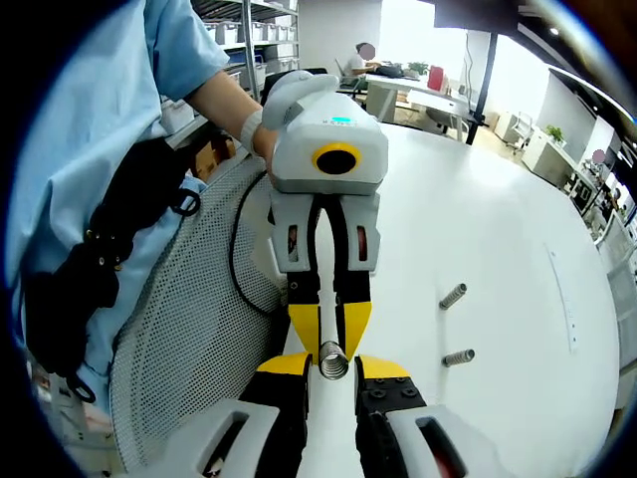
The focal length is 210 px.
Looking through the camera, the spot at (483, 314) is about 10 inches away.
Relative to the camera, the spot at (474, 292) sits at a depth of 11 inches.
A string stretched from the spot at (490, 137) to the spot at (483, 314) would measure 176 inches.
The camera sees the spot at (296, 309) at a depth of 5 inches.
Of the spot at (490, 137) and the spot at (199, 169), the one sitting further away is the spot at (490, 137).
Between the spot at (493, 226) and the spot at (286, 150), the greater distance from the camera belongs to the spot at (493, 226).
